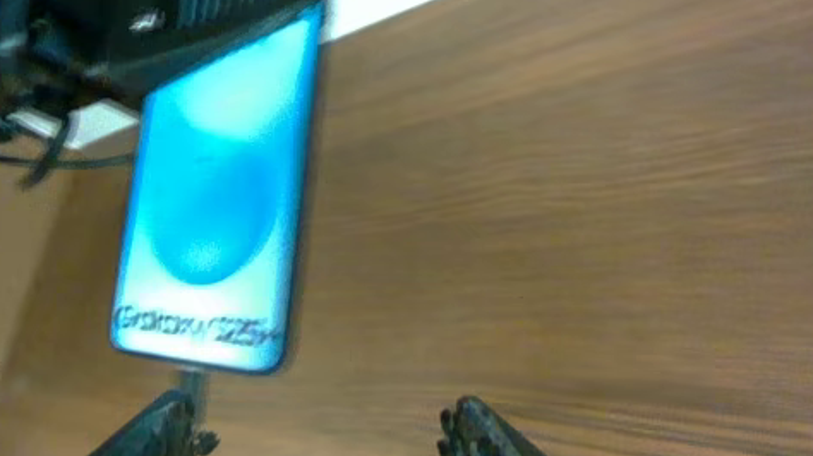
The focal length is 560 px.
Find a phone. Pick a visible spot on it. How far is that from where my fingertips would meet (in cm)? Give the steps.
Where the fingertips would meet: pixel (324, 420), depth ≈ 9.5 cm
Phone: pixel (203, 300), depth ≈ 19.1 cm
Ahead = object depth - fingertip depth = 19.1 - 9.5 = 9.6 cm
Right of the fingertips ≈ -4.2 cm
Down from the fingertips ≈ -0.6 cm
Straight-line distance = √(ahead² + right² + down²) = √(9.6² + (-4.2)² + (-0.6)²) = 10.5 cm
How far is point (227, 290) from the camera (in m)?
0.187
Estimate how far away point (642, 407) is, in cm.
31.3
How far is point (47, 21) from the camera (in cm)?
19.9
